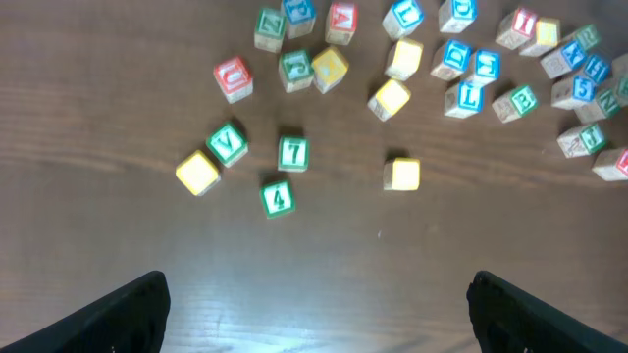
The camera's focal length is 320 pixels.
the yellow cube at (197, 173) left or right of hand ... left
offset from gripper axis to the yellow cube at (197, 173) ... left by 116 mm, then down by 62 mm
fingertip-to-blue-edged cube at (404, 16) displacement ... right by 101 mm, then up by 78 mm, then forward by 337 mm
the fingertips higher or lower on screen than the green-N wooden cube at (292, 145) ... lower
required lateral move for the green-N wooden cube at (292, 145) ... left
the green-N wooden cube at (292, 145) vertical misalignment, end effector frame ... down by 44 mm
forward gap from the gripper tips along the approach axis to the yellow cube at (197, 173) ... 211 mm
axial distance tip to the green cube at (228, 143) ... 231 mm
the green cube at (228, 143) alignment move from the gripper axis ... left by 88 mm, then down by 38 mm
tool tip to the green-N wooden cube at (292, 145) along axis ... 240 mm
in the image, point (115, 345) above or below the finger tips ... below
